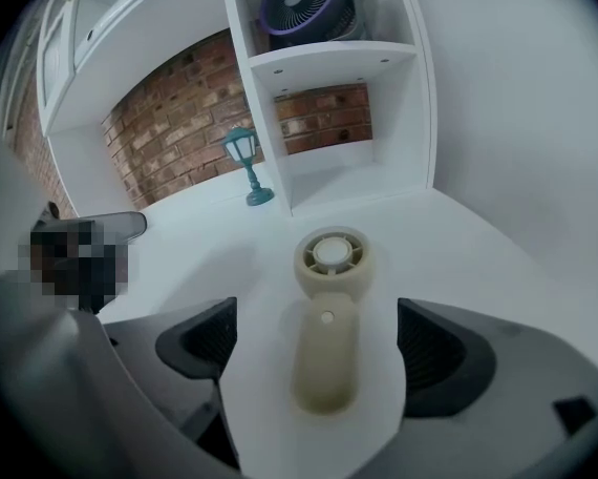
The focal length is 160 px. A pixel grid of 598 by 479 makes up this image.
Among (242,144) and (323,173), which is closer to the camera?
(242,144)

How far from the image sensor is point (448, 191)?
353mm

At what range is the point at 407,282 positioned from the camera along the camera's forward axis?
0.149 metres

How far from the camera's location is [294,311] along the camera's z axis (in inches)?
6.40

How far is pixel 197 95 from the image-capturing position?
14.35 inches

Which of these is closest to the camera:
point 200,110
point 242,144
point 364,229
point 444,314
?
point 444,314

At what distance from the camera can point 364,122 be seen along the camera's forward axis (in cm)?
43.1

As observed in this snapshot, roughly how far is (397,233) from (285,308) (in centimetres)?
18.0

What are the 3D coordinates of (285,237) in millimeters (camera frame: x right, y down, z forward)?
(-22, -3, 263)

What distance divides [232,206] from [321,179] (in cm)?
27.0

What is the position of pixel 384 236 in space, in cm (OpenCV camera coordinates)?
(12.0, -0.2, 20.6)

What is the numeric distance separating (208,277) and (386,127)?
0.498 metres

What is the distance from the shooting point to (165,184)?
55.1 cm

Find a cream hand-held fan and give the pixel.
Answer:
[330, 309]

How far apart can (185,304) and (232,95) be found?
0.587m

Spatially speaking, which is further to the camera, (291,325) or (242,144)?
(242,144)

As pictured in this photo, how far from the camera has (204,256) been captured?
285mm

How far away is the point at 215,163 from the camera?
0.518 m
